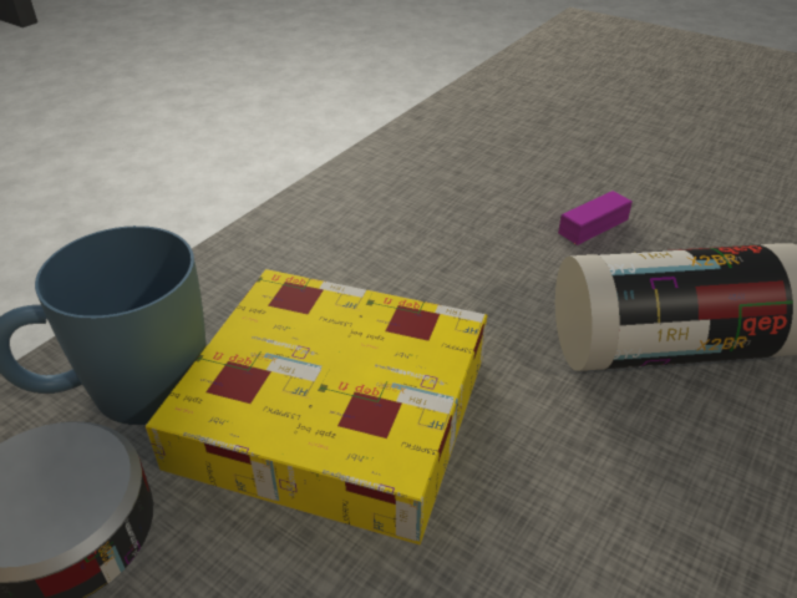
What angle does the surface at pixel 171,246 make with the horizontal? 89 degrees.
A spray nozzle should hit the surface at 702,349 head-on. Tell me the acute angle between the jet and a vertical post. 83 degrees.
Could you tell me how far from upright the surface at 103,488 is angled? 90 degrees.
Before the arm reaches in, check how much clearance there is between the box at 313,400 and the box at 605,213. 0.141 m.
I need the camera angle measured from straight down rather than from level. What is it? 51 degrees.
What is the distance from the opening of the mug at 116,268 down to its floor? 0.082 m.
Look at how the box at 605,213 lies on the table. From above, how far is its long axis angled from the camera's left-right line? 37 degrees.
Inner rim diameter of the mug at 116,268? 0.074 m.
